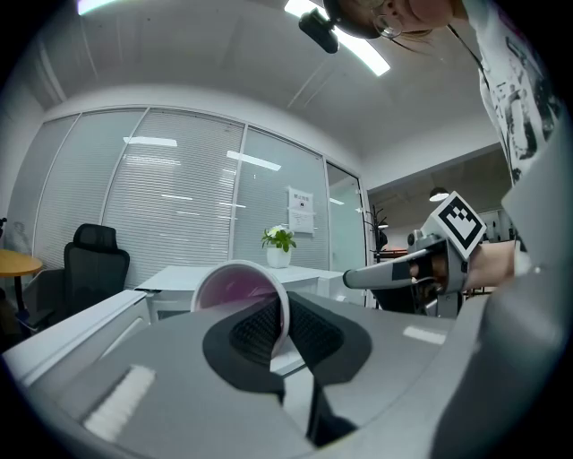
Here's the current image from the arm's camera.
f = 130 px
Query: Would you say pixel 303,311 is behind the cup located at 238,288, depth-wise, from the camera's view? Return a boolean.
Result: false
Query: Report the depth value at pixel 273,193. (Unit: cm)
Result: Pixel 273,193 has a depth from the camera of 129.4 cm.
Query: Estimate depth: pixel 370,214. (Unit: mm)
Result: Pixel 370,214 lies at roughly 2140 mm from the camera.
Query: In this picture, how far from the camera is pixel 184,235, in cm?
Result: Looking through the camera, pixel 184,235 is about 86.8 cm away.
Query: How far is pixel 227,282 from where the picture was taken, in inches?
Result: Measured from the camera, pixel 227,282 is 4.6 in away.
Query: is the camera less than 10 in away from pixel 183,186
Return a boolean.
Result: false
